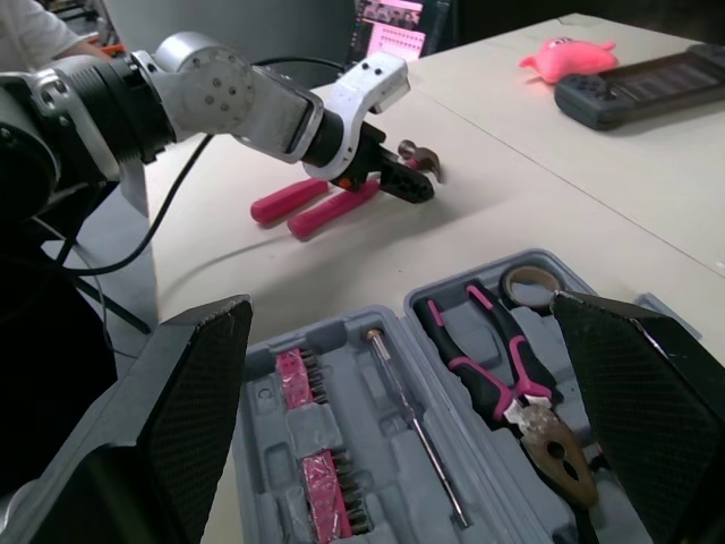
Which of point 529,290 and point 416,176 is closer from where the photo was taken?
point 529,290

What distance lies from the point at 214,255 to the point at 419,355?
9.08 inches

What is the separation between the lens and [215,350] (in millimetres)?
78

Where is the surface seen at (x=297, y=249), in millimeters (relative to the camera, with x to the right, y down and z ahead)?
(-63, -20, 406)

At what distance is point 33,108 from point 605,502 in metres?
0.364

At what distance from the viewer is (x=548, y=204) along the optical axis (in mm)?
420

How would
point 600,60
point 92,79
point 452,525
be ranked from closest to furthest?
point 452,525, point 92,79, point 600,60

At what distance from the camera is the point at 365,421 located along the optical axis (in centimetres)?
26.2

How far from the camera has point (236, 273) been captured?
0.391m

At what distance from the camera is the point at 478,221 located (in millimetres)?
410

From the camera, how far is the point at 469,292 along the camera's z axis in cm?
31.7

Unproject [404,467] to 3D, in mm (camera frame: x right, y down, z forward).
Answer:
(20, 104, 235)

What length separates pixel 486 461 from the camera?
0.748 feet

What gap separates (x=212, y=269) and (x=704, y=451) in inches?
15.25

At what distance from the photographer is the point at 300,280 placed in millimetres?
374

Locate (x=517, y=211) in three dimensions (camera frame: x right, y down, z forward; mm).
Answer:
(141, -57, 417)

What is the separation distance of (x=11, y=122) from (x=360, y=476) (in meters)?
0.259

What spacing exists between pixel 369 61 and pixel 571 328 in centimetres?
34.6

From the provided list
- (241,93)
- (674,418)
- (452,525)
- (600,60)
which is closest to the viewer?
(674,418)

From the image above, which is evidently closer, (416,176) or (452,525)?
(452,525)

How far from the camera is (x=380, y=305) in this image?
0.314 meters

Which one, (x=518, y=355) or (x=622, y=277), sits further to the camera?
(x=622, y=277)

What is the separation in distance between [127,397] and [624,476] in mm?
81
